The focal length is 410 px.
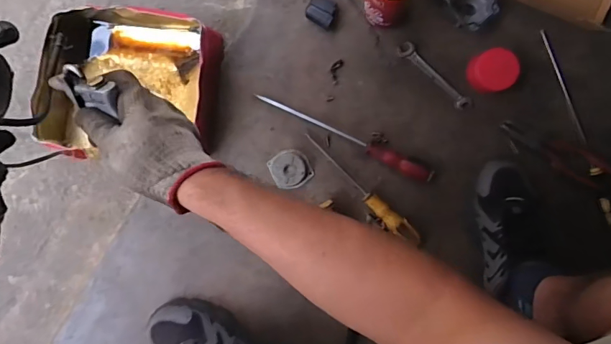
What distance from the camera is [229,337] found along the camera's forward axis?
676 mm

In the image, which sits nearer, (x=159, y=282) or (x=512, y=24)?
(x=512, y=24)

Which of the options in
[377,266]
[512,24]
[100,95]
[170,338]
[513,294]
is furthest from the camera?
[170,338]

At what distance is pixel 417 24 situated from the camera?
0.626 meters

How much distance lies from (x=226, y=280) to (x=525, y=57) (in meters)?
0.619

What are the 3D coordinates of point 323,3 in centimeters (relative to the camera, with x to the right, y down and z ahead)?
(2.9, -26.6, 62.7)

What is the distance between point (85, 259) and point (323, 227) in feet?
1.841

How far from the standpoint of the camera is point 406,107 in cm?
66.1

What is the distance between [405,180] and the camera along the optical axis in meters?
0.673

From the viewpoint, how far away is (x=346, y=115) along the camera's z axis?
66.6cm

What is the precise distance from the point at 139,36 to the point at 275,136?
0.285 metres

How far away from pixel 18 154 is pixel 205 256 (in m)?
0.363

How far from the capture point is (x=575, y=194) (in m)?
0.635

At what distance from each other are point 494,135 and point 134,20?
0.619 meters

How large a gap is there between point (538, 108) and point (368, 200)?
331mm

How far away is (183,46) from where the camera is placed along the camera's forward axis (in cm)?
69.6

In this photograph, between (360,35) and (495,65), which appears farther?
(360,35)

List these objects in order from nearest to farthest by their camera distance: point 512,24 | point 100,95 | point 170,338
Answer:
point 100,95 → point 512,24 → point 170,338

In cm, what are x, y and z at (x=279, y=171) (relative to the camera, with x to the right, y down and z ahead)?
(-3.7, -0.3, 67.0)

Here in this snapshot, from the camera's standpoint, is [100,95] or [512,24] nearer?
[100,95]

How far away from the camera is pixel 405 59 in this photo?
641 mm

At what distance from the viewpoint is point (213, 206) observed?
1.180ft

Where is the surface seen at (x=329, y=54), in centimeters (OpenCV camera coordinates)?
(4.1, -19.0, 64.9)
